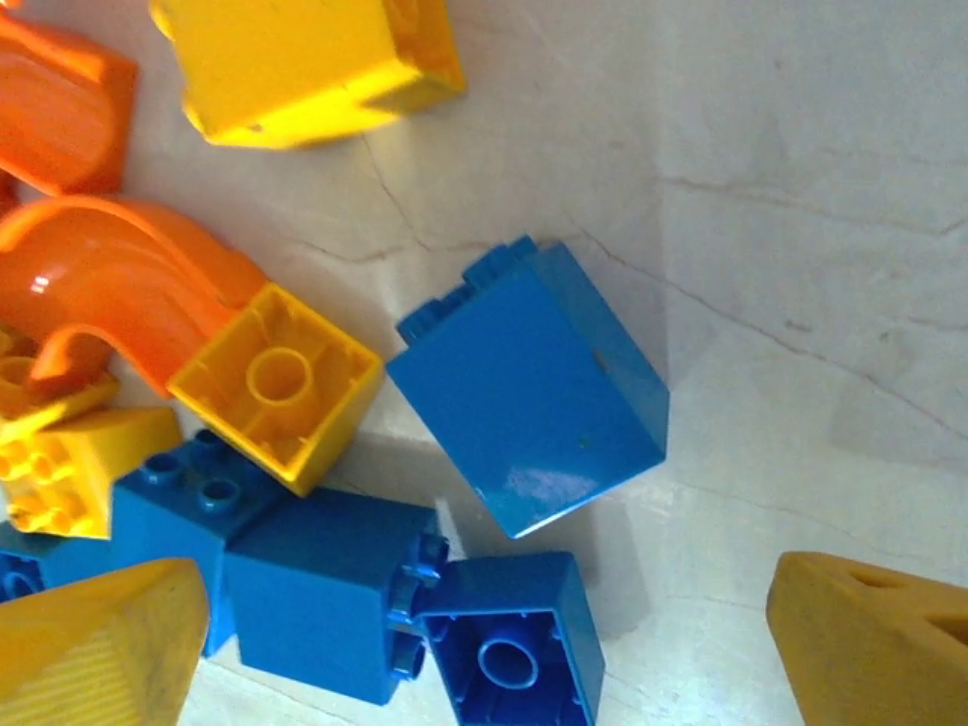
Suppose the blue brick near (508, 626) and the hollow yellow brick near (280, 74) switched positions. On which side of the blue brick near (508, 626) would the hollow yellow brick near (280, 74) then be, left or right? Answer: right
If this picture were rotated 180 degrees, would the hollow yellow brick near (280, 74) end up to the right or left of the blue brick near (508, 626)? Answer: right
